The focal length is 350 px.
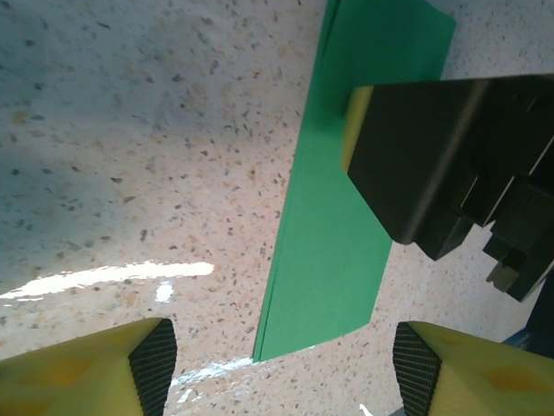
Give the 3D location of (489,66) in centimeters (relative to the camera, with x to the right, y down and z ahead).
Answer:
(14.2, -9.4, 23.2)

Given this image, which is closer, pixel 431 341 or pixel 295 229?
pixel 431 341

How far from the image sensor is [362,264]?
21.5 cm

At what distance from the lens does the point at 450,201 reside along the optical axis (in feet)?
0.370

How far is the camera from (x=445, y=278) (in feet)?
0.994

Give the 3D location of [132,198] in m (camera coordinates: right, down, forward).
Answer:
(-0.048, -0.003, 0.116)

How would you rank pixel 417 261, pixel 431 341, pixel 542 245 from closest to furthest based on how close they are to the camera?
1. pixel 431 341
2. pixel 542 245
3. pixel 417 261

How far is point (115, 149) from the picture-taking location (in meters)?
0.108

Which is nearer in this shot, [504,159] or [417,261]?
[504,159]

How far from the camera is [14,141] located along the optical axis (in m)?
0.093

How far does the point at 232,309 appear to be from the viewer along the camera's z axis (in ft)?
0.527

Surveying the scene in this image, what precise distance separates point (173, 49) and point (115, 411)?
0.097 metres

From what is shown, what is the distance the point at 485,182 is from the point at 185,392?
14.8 cm

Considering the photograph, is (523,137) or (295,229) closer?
(523,137)

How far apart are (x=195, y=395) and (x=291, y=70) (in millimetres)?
150

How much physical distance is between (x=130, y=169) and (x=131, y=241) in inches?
0.99

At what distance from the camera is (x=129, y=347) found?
73 mm

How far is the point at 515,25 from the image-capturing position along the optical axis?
0.236 metres

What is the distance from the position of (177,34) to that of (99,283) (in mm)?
85

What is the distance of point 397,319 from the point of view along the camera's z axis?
0.269 m

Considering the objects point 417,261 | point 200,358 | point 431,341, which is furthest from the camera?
point 417,261

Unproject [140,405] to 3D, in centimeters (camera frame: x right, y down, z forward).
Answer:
(-2.9, 4.2, 7.4)
